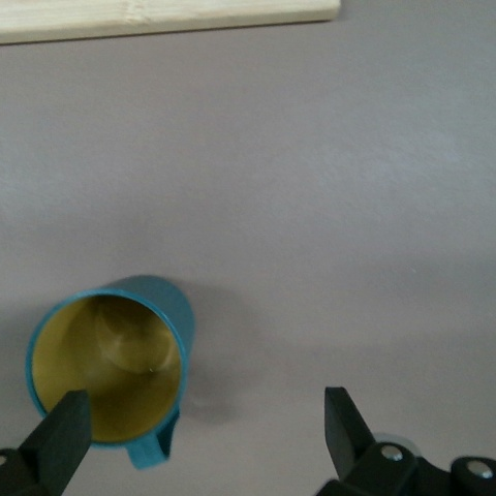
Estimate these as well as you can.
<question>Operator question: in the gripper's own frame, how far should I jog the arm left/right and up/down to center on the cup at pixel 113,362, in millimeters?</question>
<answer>left 76 millimetres / down 37 millimetres</answer>
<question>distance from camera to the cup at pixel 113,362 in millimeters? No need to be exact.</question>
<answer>291 millimetres</answer>
